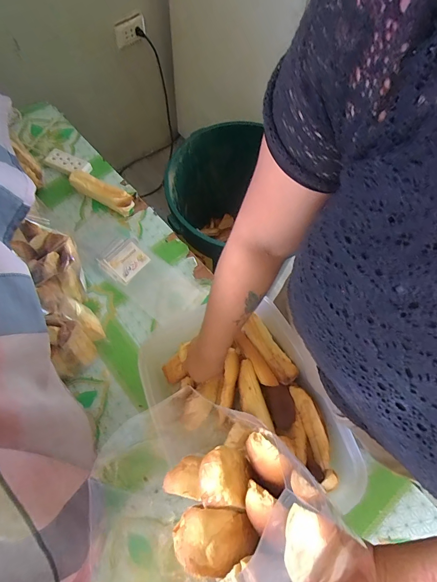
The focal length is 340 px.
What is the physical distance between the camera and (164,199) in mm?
1481

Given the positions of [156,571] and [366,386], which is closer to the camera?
[366,386]

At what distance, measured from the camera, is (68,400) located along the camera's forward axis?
18.14 inches

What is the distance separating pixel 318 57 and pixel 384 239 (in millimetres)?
110

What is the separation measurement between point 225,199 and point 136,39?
25.97 inches

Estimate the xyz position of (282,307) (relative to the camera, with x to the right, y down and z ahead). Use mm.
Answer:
(99, 26, 517)

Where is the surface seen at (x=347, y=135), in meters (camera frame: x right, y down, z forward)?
(0.074, -0.090, 0.193)

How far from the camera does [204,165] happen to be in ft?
3.396

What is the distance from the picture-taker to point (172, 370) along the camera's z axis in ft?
1.951

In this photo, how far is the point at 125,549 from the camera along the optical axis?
518 millimetres

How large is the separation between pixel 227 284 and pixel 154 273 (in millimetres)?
328

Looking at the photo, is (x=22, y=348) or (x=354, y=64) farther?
(x=22, y=348)

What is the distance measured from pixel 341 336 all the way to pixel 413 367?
0.045m

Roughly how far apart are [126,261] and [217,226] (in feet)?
2.026

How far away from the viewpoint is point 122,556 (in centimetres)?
51.6

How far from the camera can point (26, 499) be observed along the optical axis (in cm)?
32.7

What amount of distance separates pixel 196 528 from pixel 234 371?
29.1cm

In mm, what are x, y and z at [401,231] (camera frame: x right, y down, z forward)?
(93, -30, 170)

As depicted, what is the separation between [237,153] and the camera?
3.503ft

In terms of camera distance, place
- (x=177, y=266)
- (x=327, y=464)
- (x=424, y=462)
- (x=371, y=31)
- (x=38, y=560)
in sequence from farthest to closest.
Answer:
(x=177, y=266), (x=327, y=464), (x=38, y=560), (x=424, y=462), (x=371, y=31)

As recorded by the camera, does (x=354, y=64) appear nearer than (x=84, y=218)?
Yes

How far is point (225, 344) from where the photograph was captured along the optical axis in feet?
1.561

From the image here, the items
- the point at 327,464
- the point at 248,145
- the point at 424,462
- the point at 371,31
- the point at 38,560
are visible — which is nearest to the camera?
the point at 371,31
